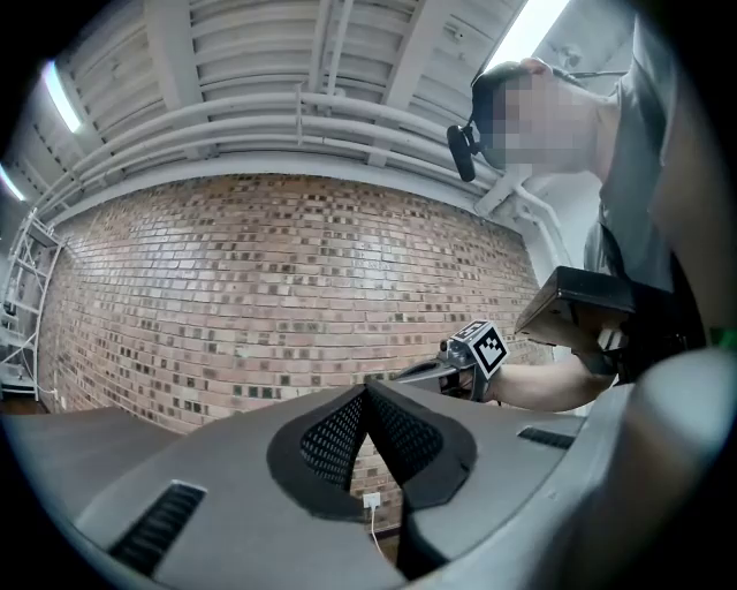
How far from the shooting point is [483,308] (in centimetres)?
112.2

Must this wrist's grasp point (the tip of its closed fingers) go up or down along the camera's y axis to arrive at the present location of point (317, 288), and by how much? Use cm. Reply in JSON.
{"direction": "up", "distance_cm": 7.3}

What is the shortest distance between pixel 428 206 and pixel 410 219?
291 mm

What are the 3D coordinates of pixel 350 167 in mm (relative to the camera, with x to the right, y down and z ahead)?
(-149, -1024, 1241)

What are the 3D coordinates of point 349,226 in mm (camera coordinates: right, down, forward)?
(-122, -416, 1049)

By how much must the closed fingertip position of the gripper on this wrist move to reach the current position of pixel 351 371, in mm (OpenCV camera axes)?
(-89, 325, 672)

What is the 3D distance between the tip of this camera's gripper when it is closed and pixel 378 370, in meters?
0.780

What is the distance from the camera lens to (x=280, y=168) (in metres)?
1.074

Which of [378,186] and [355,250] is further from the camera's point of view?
[378,186]

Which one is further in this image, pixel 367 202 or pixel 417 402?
pixel 367 202

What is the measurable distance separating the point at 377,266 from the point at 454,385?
0.825 metres

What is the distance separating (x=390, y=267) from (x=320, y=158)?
44.80 inches

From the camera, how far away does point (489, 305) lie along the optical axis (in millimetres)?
1149

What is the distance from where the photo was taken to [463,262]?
1.213 metres

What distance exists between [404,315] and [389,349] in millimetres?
209

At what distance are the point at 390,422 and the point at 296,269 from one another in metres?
0.910

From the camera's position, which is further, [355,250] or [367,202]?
[367,202]

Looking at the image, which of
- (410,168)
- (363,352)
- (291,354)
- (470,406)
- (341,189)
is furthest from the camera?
(410,168)

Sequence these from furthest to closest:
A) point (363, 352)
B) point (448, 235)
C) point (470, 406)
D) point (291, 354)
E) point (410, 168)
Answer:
point (410, 168) → point (448, 235) → point (363, 352) → point (291, 354) → point (470, 406)

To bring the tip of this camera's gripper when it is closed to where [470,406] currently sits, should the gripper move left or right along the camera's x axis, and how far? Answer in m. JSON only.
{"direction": "right", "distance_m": 0.040}

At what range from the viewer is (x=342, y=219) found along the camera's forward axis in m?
1.055

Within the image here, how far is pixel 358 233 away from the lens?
3.436ft

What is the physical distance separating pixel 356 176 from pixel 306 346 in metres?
1.262

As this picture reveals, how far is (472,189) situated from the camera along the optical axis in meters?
1.546

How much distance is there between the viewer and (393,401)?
8.0 centimetres

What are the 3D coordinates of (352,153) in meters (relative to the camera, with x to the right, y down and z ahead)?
(-0.158, -1.382, 1.456)

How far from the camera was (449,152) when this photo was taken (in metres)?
1.075
